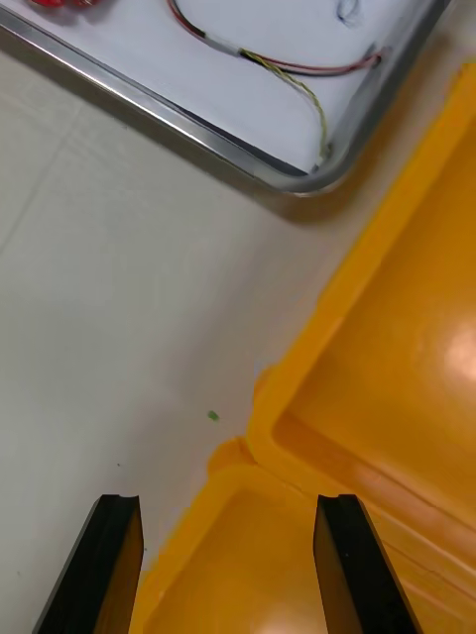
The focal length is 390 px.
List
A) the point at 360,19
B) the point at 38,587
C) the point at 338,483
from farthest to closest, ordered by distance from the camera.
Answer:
the point at 38,587 → the point at 360,19 → the point at 338,483

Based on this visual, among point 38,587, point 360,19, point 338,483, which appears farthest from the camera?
point 38,587

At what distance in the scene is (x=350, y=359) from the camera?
0.273 metres

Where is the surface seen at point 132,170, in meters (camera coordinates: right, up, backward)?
(-0.068, 0.102, -0.273)

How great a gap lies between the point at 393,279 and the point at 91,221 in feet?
0.703

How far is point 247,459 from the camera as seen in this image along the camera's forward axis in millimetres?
250

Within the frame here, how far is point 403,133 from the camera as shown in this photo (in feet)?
0.870

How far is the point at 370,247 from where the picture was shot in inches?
8.14

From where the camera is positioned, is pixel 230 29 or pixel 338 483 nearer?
pixel 338 483

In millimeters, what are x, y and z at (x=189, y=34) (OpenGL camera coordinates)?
(-27, 195, -267)

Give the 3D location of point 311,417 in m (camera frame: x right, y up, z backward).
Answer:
(0.058, -0.071, -0.276)

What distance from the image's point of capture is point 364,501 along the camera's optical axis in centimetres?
21.6

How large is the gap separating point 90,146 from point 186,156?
0.068 m

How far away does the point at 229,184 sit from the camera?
271 millimetres

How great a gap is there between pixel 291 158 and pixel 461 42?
13.7cm

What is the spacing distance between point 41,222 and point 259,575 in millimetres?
300

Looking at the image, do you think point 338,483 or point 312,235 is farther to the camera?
point 312,235

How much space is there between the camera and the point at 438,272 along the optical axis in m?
0.268

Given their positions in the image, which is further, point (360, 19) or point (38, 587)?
point (38, 587)

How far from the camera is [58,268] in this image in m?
0.277

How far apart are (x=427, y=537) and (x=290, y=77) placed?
0.985ft

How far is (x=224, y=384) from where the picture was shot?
0.908 feet

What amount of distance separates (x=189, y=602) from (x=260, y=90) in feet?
1.220
